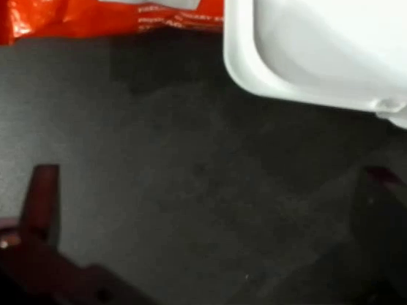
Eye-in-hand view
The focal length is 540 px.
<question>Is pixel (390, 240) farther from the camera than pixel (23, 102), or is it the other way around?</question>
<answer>pixel (23, 102)</answer>
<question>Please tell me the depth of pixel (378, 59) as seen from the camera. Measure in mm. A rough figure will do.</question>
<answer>170</answer>
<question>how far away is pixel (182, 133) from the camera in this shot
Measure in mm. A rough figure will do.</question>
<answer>238</answer>
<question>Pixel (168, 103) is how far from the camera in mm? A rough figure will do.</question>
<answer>233</answer>
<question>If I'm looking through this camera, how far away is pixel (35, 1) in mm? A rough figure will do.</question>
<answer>184</answer>
